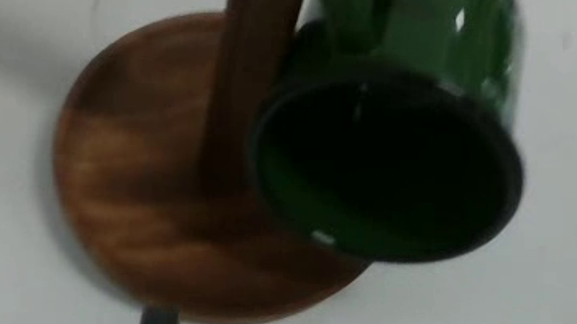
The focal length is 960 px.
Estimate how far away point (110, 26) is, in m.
0.433
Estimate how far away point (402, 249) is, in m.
0.334
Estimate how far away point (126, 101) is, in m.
0.406
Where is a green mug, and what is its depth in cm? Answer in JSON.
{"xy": [384, 154], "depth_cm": 35.9}
